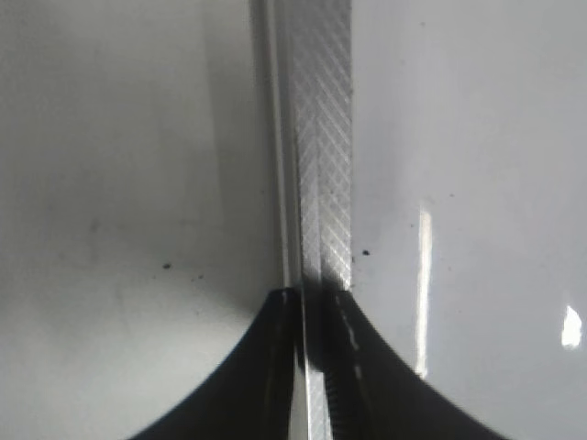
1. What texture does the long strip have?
A fine crosshatched, diamond-like pattern
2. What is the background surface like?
It is a smooth, pale grey surface with small dark specks and some bright reflections.
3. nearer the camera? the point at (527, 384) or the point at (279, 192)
The point at (279, 192) is nearer.
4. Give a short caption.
Blurry close-up of dark gripper tips at a grey strip
